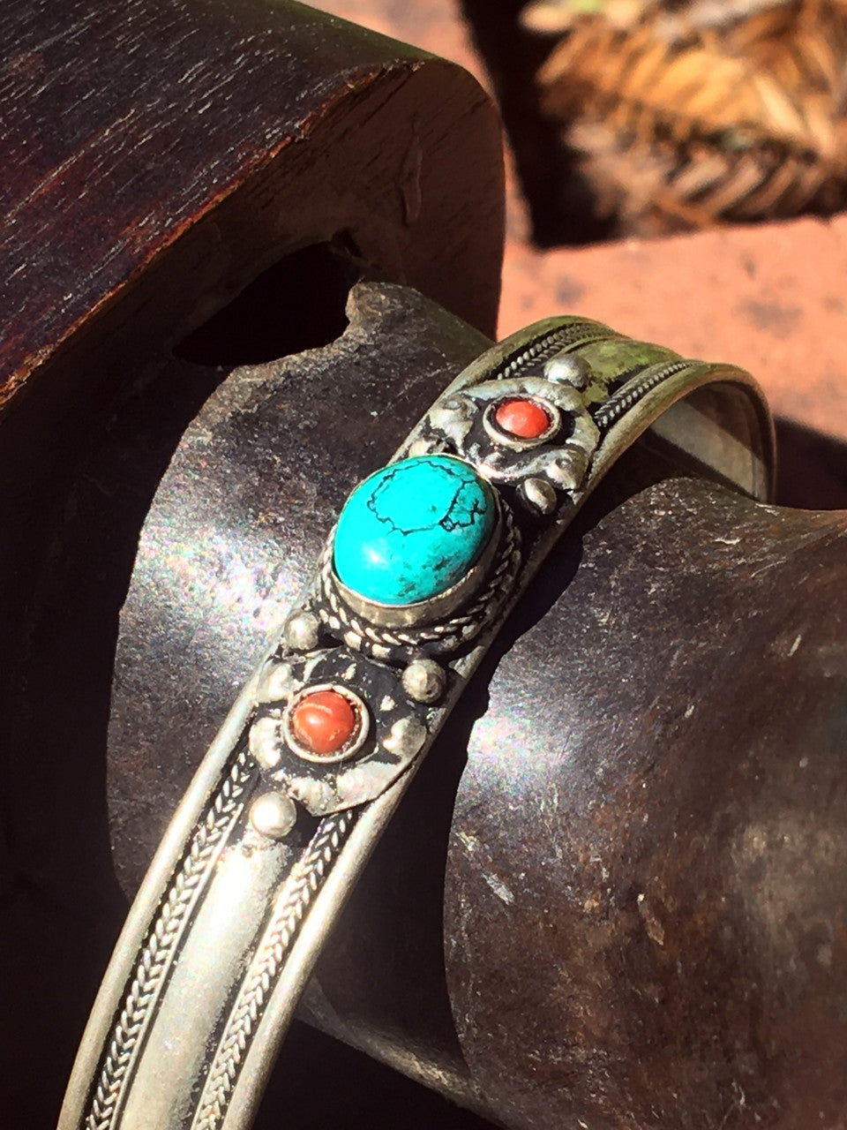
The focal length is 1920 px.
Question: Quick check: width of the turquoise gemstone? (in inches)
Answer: 0.3 inches

